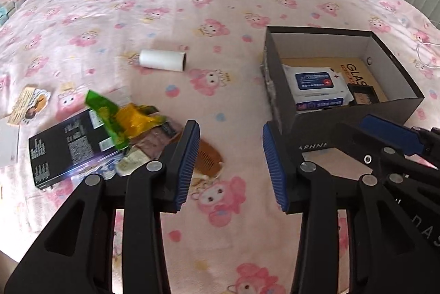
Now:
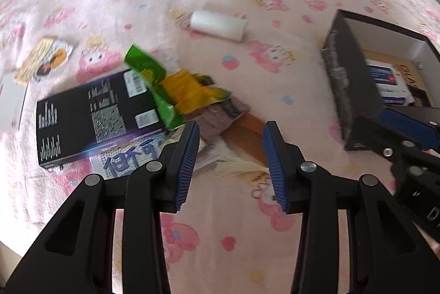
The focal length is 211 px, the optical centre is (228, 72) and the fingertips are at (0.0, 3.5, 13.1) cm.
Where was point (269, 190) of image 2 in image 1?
[206, 193]
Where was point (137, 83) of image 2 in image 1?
[98, 117]
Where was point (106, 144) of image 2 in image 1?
[81, 165]
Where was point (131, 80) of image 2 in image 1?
[95, 116]
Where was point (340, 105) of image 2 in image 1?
[274, 115]
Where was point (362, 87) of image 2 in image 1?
[284, 97]
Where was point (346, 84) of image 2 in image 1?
[275, 96]
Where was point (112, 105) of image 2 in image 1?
[83, 136]
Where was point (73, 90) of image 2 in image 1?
[54, 127]
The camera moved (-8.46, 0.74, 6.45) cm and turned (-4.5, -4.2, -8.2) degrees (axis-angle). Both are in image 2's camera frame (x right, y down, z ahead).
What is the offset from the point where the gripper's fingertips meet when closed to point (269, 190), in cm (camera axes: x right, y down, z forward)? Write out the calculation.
Same point in image 1: (206, 193)
Lens distortion: too large to triangulate
Depth ≈ 22.0 cm
Right of the camera ≈ 4.9 cm
Down from the camera ≈ 14.1 cm
Offset = (right, down, depth) - fingertips = (4.9, 14.1, 22.0) - (0.0, 3.5, 13.1) = (4.9, 10.6, 8.9) cm
Between the fingers? no
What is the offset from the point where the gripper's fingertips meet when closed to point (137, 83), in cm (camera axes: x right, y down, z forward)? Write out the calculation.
Same point in image 1: (98, 117)
Lens distortion: too large to triangulate
Depth ≈ 26.2 cm
Right of the camera ≈ -12.1 cm
Down from the camera ≈ 1.4 cm
Offset = (right, down, depth) - fingertips = (-12.1, 1.4, 26.2) - (0.0, 3.5, 13.1) = (-12.1, -2.1, 13.1) cm
Between the fingers? no
